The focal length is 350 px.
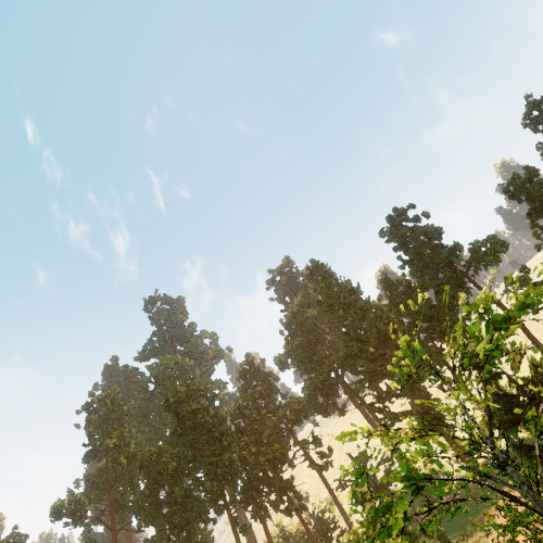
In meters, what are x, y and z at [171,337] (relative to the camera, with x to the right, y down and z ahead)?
(-21.88, 14.61, 73.94)

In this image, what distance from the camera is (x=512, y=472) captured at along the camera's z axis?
483 inches

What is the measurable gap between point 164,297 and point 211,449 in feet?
130

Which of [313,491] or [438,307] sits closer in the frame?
[438,307]

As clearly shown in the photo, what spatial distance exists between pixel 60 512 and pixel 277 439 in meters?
27.6

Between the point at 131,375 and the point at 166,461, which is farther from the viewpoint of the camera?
the point at 131,375

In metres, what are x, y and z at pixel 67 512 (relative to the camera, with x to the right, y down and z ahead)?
(-26.14, 30.99, 41.80)

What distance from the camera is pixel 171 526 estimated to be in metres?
38.3

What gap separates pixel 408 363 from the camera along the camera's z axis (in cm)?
1642

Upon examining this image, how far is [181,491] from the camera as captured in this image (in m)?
38.2

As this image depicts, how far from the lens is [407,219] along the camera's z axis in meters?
47.6

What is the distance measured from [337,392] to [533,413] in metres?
36.7

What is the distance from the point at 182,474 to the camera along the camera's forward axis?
4266 centimetres

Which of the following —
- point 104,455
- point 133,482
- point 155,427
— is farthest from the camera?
point 155,427

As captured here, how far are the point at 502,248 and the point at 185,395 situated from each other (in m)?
42.5

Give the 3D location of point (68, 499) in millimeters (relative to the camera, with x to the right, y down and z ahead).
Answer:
(-24741, 27908, 39891)

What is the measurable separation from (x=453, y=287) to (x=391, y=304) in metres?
8.75

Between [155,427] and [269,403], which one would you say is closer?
[269,403]

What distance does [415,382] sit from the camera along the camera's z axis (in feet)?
128

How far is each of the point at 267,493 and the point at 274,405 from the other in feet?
35.3

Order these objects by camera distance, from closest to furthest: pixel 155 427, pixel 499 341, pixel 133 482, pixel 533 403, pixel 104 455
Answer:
pixel 499 341, pixel 533 403, pixel 133 482, pixel 104 455, pixel 155 427

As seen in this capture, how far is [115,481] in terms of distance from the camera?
43.8 meters

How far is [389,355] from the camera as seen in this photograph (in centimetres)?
4457
